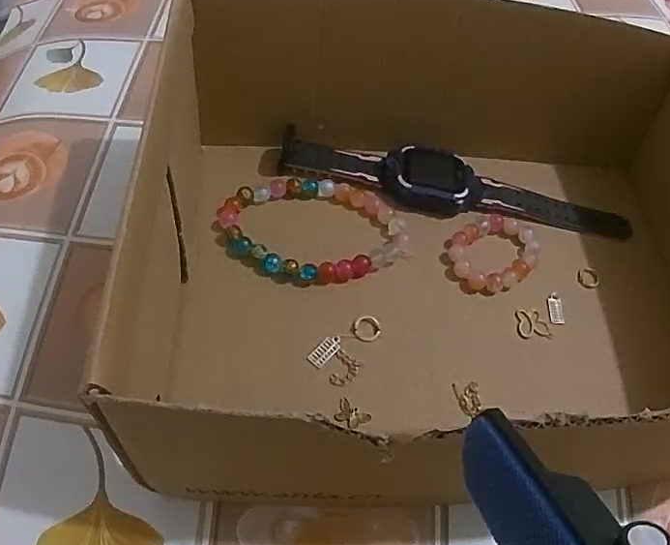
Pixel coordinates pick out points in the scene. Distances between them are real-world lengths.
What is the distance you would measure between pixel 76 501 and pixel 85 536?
16 millimetres

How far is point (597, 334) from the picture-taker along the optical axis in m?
0.303

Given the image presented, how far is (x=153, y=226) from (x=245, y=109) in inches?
5.83

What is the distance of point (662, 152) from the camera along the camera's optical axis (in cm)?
33.6

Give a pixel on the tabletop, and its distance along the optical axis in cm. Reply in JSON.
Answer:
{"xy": [69, 222], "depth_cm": 30.7}

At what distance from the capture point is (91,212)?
12.31 inches

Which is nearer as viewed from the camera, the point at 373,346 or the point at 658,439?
the point at 658,439

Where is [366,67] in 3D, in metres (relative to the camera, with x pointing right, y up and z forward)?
(0.020, 0.112, 0.313)

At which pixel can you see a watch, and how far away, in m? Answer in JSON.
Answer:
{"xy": [428, 178], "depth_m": 0.331}

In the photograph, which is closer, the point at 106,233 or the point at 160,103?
the point at 160,103

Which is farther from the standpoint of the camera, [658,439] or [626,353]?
[626,353]

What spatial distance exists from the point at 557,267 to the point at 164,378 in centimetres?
22.2

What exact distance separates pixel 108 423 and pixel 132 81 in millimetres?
299

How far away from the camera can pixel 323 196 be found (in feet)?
1.089

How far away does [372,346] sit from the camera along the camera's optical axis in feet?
0.933

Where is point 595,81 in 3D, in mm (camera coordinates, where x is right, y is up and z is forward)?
(160, 111, 321)

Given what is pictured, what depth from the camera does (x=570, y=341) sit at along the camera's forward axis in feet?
0.981

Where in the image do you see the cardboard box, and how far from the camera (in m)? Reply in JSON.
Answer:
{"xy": [419, 464], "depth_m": 0.180}

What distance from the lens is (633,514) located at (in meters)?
0.248

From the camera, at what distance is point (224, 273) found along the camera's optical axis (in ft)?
0.981
